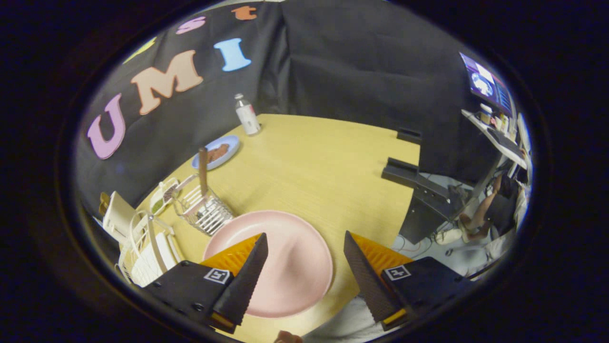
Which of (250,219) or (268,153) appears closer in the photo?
(250,219)

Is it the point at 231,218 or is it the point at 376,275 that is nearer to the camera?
the point at 376,275

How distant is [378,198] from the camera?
24.1 cm

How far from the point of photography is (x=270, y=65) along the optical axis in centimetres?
73.6

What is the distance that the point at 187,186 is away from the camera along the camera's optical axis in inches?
15.43

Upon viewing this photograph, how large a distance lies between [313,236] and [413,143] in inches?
14.35

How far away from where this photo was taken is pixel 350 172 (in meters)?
0.308

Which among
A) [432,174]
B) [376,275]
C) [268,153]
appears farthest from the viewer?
[432,174]

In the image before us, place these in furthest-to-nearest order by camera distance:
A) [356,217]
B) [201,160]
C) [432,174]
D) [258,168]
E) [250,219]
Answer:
[432,174] > [258,168] > [250,219] > [356,217] > [201,160]

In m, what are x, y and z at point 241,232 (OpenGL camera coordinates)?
(-0.116, -0.109, -0.241)

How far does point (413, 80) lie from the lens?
0.510 meters

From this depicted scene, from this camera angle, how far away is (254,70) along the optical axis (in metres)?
0.668

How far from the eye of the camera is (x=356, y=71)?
67.0cm

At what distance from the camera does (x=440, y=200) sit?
0.415 metres

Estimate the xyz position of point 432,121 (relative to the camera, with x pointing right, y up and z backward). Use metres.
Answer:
(0.691, 0.360, -0.598)

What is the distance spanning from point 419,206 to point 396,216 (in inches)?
15.42

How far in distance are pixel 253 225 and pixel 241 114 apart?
0.464 m

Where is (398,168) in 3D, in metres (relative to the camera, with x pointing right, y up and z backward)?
(0.171, 0.020, -0.260)

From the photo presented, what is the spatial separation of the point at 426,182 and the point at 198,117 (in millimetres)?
1114

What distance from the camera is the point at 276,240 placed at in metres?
0.220

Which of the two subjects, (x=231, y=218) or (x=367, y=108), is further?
(x=367, y=108)

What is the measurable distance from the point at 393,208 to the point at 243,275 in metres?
0.229
